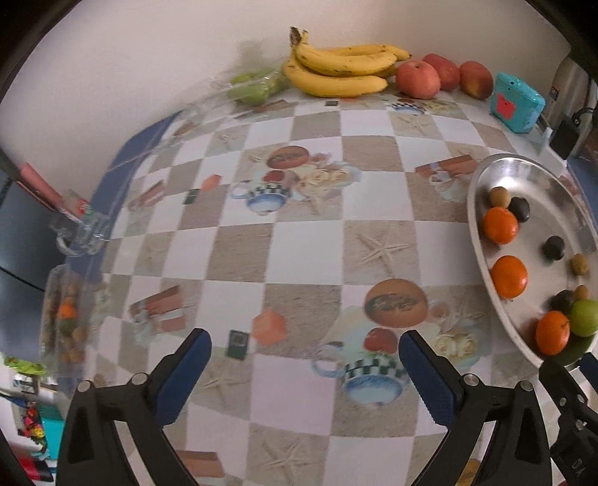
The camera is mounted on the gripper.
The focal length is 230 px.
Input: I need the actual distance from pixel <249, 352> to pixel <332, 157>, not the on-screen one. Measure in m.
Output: Around 0.220 m.
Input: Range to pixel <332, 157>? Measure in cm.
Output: Around 24.2 cm.
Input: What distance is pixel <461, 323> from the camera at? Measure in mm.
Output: Looks like 150 mm.
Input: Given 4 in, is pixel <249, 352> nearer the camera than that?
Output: No
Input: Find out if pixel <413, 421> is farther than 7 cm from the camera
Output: Yes
